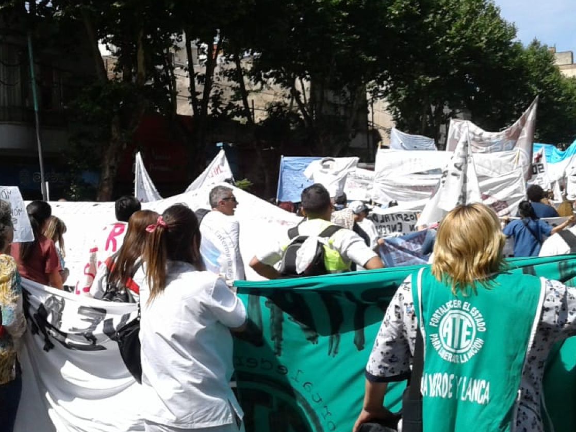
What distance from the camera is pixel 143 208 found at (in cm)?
922

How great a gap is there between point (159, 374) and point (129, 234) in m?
0.80

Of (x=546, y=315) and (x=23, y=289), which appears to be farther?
(x=23, y=289)

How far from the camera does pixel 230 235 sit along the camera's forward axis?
23.5 feet

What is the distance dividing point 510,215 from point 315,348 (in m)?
9.31

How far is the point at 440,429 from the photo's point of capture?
3087 millimetres

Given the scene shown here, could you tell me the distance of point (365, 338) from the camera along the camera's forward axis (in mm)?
4365

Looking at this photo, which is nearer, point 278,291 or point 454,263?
point 454,263

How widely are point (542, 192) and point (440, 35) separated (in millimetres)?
24982

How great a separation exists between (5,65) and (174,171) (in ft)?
23.2

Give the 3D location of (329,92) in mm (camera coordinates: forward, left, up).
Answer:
(40183, -1867, 5521)

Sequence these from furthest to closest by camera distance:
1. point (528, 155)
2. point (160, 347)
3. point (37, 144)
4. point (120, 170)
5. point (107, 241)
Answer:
point (120, 170) > point (37, 144) > point (528, 155) > point (107, 241) > point (160, 347)

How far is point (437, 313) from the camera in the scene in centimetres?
309

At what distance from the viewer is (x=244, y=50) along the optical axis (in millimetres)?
28004

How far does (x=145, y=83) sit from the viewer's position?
85.4ft

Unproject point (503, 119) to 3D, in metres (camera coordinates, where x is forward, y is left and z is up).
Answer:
(44.21, -10.57, 4.75)

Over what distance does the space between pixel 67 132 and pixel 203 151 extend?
4364 millimetres

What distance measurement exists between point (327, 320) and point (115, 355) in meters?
1.22

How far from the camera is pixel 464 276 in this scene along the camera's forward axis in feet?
10.1

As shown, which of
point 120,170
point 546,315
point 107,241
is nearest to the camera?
point 546,315

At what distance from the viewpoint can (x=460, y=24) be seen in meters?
35.5

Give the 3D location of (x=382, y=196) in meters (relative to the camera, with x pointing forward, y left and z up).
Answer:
(15.78, -1.65, 0.34)

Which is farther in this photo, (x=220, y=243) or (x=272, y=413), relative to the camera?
(x=220, y=243)
